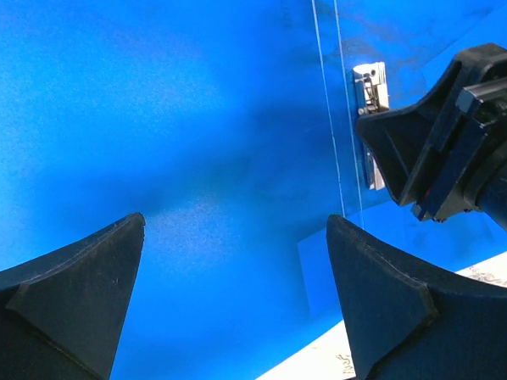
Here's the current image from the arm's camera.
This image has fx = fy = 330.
In the direction the gripper is pointing, how far off is the white strip at 315,15 in metres? Leave out the unit.
0.163
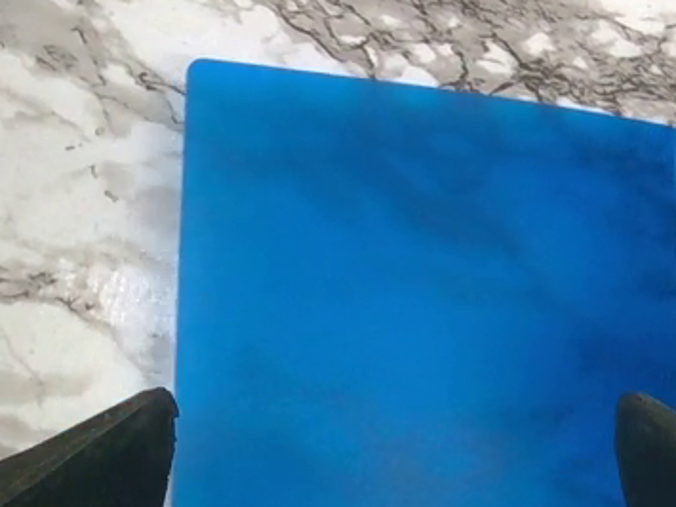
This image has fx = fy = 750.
In the direction the gripper is pointing, how far off is the folder at 431,279 in metres? Leave out the unit.
0.150
